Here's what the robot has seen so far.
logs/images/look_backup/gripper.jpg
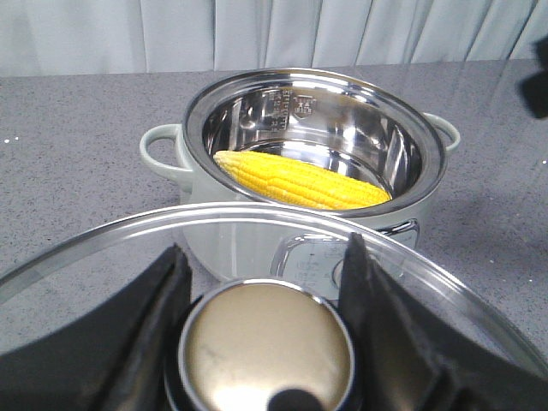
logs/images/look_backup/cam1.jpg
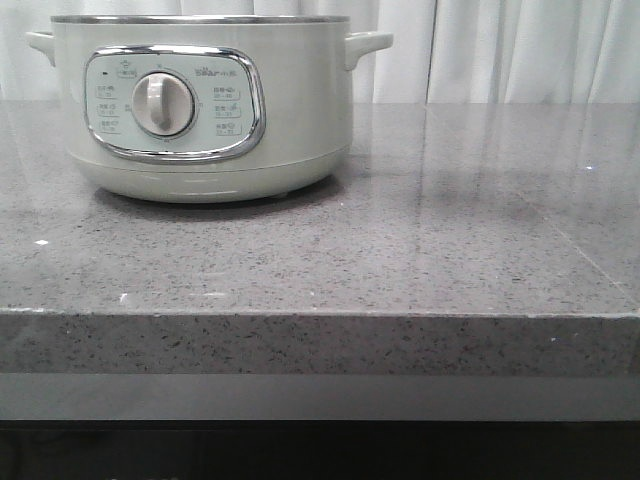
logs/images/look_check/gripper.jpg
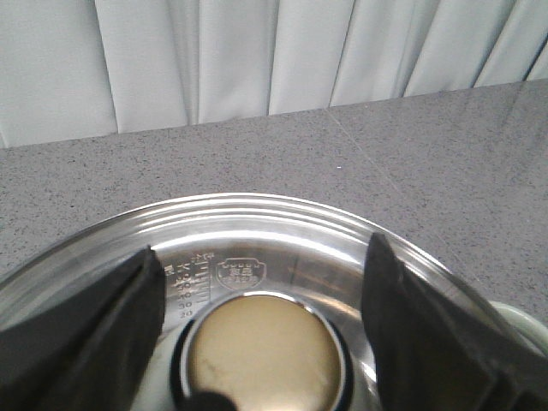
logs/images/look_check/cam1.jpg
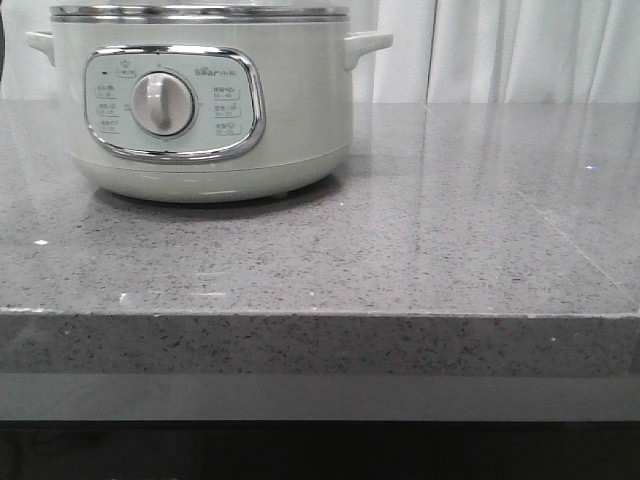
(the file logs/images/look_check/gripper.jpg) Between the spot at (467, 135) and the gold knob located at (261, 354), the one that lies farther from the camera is the spot at (467, 135).
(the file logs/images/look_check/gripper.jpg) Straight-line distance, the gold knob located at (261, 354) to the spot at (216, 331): 1.4 cm.
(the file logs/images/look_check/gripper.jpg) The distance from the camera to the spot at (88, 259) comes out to 18.6 cm.
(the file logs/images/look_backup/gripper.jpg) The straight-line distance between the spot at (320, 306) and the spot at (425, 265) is 8.6 cm.
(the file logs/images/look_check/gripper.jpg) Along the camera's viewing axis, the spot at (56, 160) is 44.7 cm out.
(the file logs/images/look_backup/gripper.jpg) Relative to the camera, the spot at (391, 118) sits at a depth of 43.3 cm.
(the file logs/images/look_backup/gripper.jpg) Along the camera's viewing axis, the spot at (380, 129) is 44.4 cm out.
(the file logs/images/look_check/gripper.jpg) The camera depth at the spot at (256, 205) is 22.7 cm.
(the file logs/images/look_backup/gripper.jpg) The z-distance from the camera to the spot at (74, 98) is 63.8 cm.
